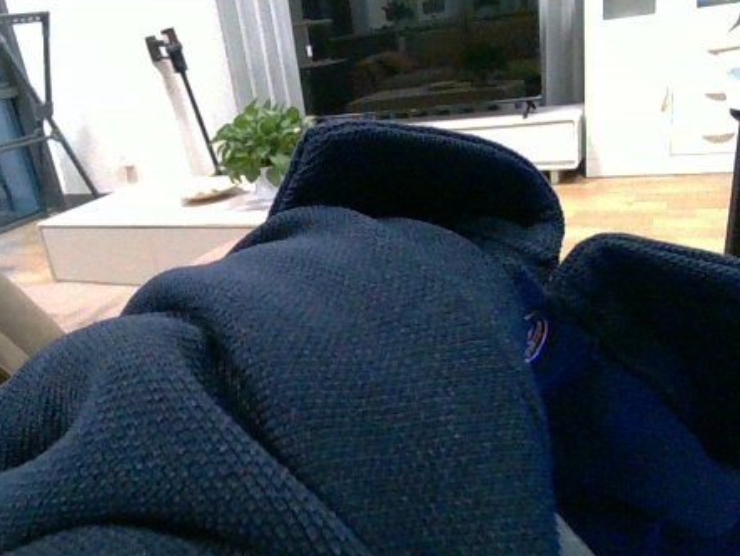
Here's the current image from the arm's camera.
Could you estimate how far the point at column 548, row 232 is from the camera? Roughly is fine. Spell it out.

one hundred fifteen millimetres

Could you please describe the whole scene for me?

This is a brightly lit indoor room, with a large bundle of dark blue textured fabric filling much of the foreground. Behind it are a low white table with a leafy green plant, a large dark screen above a white cabinet, and a light wood floor. A black stand leans near the wall on the left, and a tall white cabinet is on the right.

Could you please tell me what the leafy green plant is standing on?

The leafy green plant is standing on a low white table.

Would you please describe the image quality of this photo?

Somewhat grainy and soft, with bright indoor lighting.

